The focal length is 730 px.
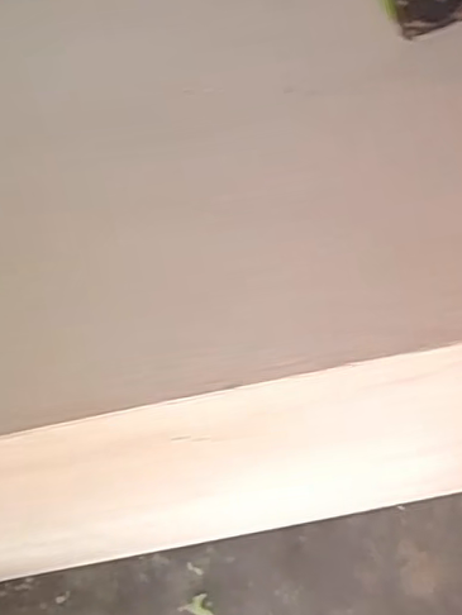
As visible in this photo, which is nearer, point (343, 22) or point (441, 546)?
point (343, 22)

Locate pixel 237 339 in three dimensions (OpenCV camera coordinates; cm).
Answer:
(0.4, 1.7, 38.8)

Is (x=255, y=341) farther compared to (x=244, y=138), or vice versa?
(x=244, y=138)

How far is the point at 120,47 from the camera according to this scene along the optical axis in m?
0.48

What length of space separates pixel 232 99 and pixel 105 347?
0.563 ft

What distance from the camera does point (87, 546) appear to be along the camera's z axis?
35.25 inches

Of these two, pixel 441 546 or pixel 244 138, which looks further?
pixel 441 546

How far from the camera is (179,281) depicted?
0.41 metres

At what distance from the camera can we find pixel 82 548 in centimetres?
89.6

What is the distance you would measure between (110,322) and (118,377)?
1.34 inches

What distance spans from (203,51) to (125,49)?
0.163 ft

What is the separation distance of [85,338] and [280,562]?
59.4 cm

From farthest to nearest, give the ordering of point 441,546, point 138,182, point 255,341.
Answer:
point 441,546 → point 138,182 → point 255,341

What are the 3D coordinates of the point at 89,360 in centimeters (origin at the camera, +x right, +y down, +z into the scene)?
(-7.5, 2.9, 40.0)

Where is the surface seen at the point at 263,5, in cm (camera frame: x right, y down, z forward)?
(2.2, -19.0, 47.0)

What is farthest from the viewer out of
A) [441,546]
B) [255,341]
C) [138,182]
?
[441,546]

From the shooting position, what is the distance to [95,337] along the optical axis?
0.41 m

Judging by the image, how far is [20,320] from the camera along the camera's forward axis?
0.42m

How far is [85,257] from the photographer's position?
1.415 feet

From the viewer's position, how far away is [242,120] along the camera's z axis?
0.45 metres

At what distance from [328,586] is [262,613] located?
0.09 m

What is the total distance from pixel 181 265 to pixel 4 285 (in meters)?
0.10

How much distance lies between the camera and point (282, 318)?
39.0 centimetres
